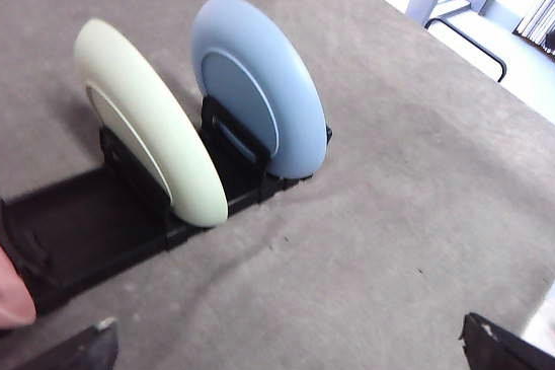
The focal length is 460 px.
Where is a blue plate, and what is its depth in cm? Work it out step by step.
Position in the image: (248, 66)
Endpoints: (199, 12), (323, 159)
Apparent size = sqrt((323 - 199)^2 + (159 - 12)^2) = 192 px
True size: about 18.0 cm
Depth = focal length * true size / apparent size = 460 * 18.0 / 192 = 43.1 cm
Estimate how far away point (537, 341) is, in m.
0.528
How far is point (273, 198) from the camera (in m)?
0.546
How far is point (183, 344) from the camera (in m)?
0.406
